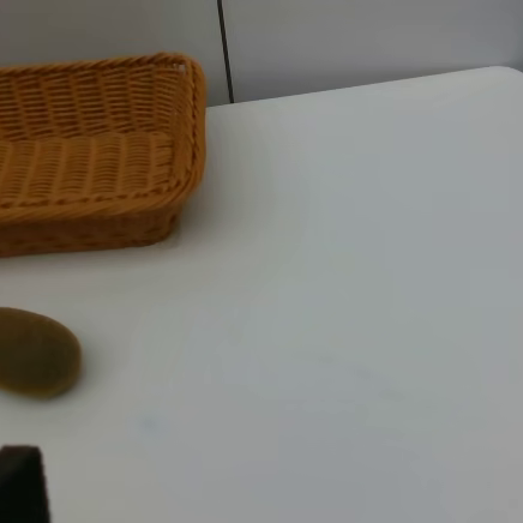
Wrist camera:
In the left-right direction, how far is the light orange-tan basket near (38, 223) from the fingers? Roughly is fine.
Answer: left by 167 millimeters
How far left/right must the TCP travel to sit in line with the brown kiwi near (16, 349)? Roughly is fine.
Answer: left by 157 millimeters
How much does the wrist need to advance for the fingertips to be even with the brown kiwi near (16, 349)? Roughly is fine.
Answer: 286 millimeters
